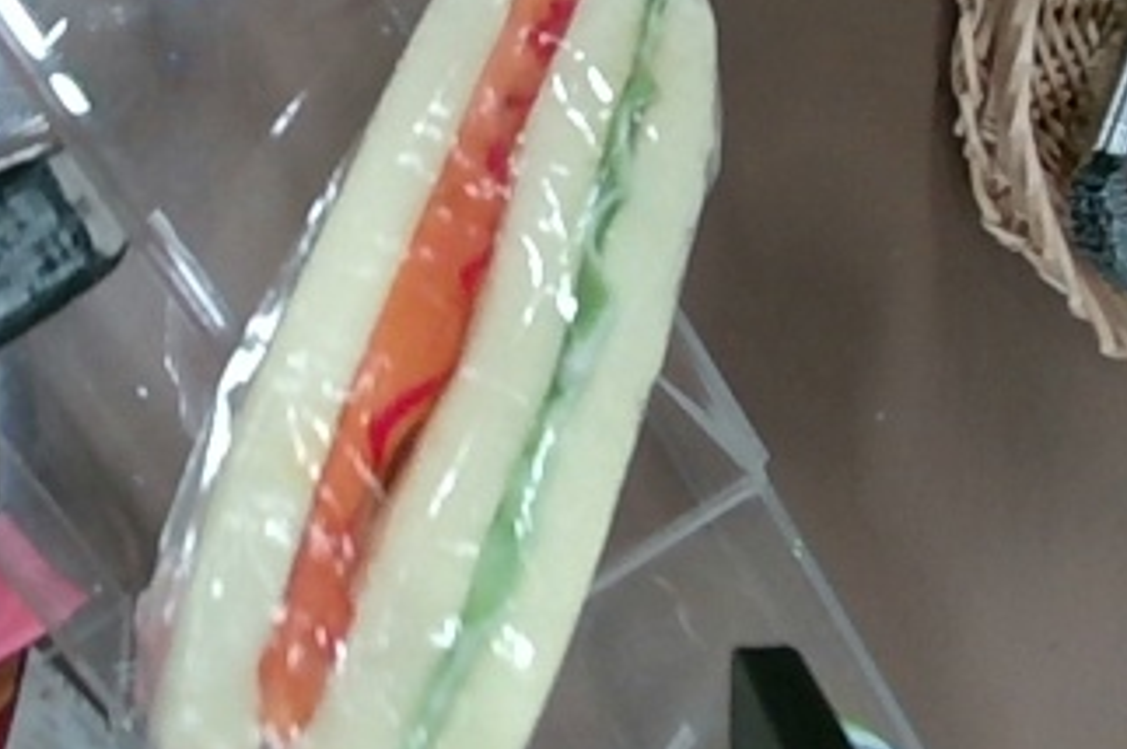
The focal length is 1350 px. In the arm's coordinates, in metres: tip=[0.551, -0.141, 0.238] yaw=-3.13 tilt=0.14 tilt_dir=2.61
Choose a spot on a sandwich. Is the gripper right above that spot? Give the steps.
Sandwich: at (442, 376)
Where the gripper would land: (357, 661)
Gap right in the picture: about 0.013 m
Gap up in the picture: about 0.024 m
Picture right, in the arm's axes = (cos(yaw), sin(yaw)) = (cos(-3.13), sin(-3.13)) = (-1.000, -0.012)
Picture up, in the arm's axes = (-sin(yaw), cos(yaw)) = (0.012, -1.000)
Move = gap right * picture right + gap up * picture up = 0.013 * (-1.000, -0.012) + 0.024 * (0.012, -1.000) = (-0.013, -0.024) m
Target = tip + move = (0.551, -0.141) + (-0.013, -0.024) = (0.538, -0.165) m
Length of the move = sqrt((-0.013)^2 + (-0.024)^2) = 0.027 m
Lined up (within 0.02 m)? 0.027 >= 0.02, so no
